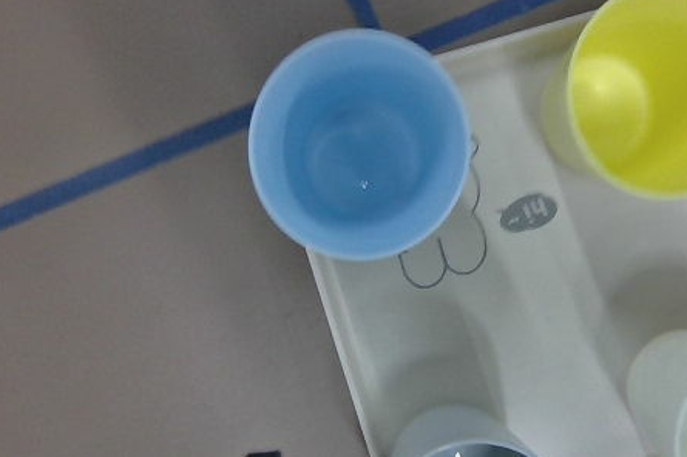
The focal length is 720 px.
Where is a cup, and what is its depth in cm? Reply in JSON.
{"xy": [362, 150], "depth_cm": 31.9}
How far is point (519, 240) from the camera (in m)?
0.341
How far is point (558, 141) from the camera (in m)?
0.305
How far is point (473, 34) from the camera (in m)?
0.336
